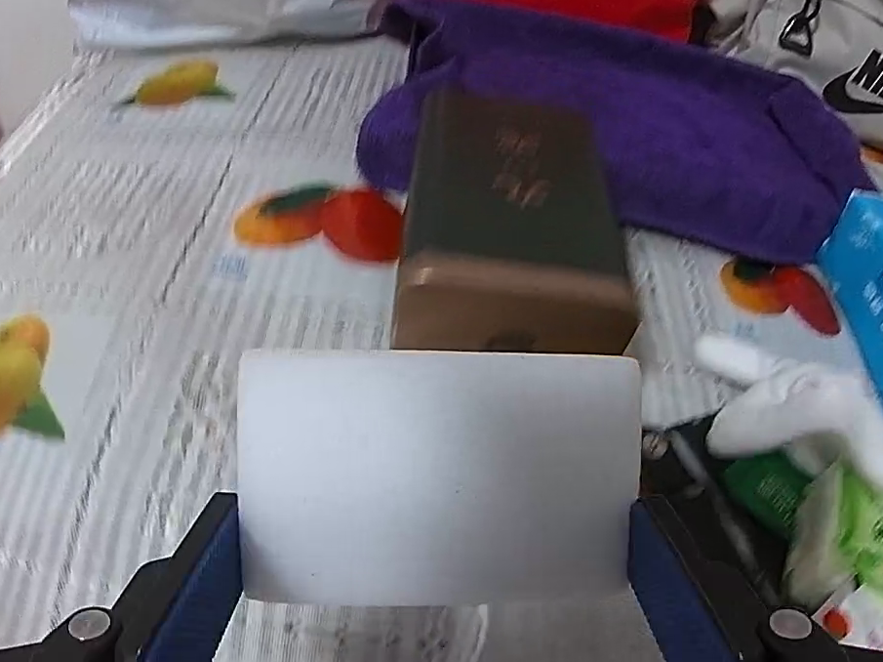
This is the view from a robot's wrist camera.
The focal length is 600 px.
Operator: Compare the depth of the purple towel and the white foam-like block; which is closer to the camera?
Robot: the white foam-like block
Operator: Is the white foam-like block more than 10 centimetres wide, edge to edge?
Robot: nope
